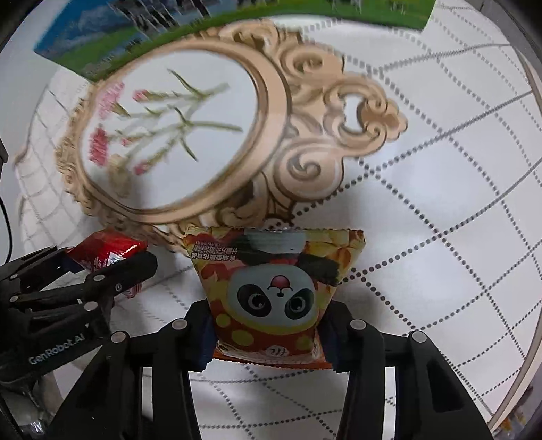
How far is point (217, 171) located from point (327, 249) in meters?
0.086

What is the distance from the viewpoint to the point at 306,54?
0.105 meters

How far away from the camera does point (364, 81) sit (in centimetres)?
10.2

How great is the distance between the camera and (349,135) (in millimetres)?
110

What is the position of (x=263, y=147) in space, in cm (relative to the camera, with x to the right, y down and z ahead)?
(-0.5, -4.3, 12.2)

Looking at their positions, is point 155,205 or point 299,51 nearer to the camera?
point 299,51

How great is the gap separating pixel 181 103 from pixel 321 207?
0.122m

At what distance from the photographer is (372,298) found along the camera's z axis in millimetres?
114

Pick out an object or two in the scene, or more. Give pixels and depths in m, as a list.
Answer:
- panda snack bag (273, 284): 0.076 m

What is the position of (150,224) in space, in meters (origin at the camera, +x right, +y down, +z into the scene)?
(-0.094, 0.003, 0.151)

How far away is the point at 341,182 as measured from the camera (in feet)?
0.375

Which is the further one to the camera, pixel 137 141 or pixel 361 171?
pixel 137 141

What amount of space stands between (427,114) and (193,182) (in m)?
0.160

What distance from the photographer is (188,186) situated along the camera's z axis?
0.137 meters

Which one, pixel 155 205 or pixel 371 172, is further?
pixel 155 205

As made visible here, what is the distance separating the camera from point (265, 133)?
120 mm

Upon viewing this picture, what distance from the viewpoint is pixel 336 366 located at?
0.198ft

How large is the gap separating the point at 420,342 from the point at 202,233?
98mm
